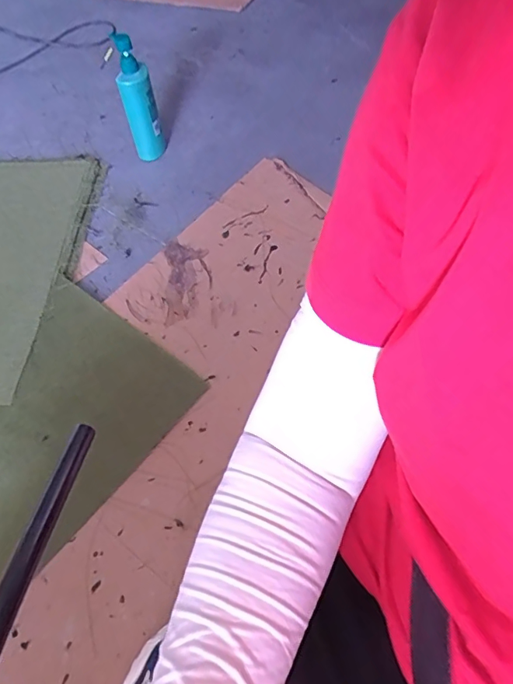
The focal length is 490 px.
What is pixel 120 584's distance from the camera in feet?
2.229

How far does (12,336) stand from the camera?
875 millimetres

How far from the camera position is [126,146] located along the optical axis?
1.262 m

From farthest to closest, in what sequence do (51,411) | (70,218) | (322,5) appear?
(322,5), (70,218), (51,411)

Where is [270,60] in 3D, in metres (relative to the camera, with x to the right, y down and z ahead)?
(0.040, -0.819, 1.425)

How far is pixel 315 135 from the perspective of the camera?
3.917 feet

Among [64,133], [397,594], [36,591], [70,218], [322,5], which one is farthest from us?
[322,5]

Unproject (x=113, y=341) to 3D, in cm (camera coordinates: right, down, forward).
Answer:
(-26.1, -0.1, 89.8)

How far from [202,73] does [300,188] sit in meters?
0.571

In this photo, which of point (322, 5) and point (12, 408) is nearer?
point (12, 408)

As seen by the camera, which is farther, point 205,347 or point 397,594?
point 205,347

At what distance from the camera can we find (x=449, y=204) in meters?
0.203

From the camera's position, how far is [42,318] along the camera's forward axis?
90.0 centimetres

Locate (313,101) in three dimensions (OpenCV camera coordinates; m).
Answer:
(0.151, -0.637, 1.297)

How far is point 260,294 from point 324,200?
288mm

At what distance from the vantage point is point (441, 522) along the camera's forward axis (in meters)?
0.264

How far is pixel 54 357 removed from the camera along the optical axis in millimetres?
862

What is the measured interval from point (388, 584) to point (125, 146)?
1234mm

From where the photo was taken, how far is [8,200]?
3.470ft

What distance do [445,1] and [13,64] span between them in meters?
1.620

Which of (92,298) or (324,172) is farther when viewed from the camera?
(324,172)

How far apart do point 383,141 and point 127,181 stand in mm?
1022

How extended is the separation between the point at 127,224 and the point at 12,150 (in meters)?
0.420
